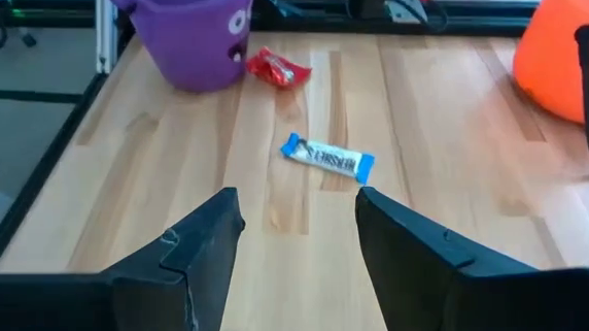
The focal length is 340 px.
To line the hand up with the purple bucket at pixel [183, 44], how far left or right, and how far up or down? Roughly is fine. Left 4 in / up 1 in
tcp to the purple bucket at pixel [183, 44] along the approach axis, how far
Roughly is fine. Approx. 11 in
